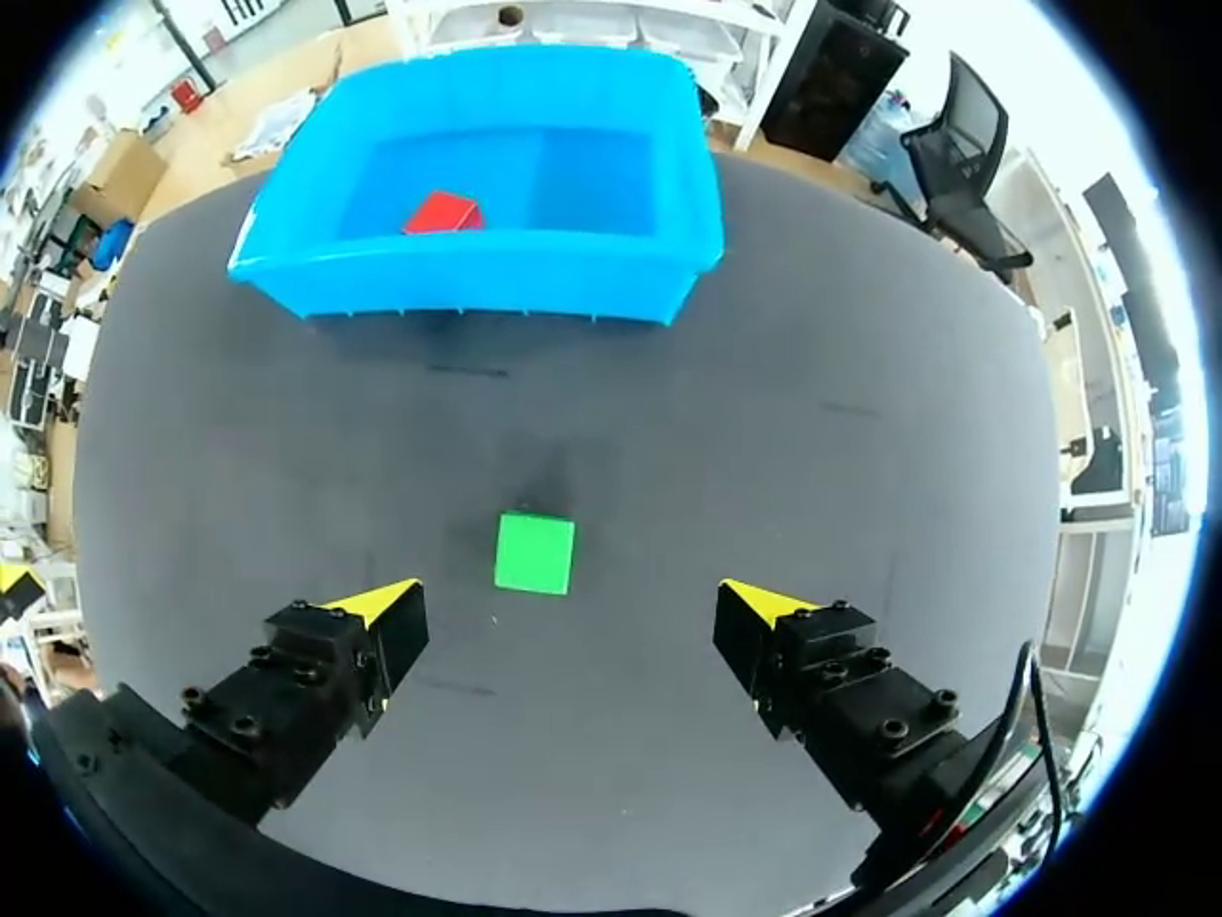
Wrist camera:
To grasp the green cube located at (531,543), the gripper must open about 3.0 cm.
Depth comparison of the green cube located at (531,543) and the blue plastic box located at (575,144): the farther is the blue plastic box.
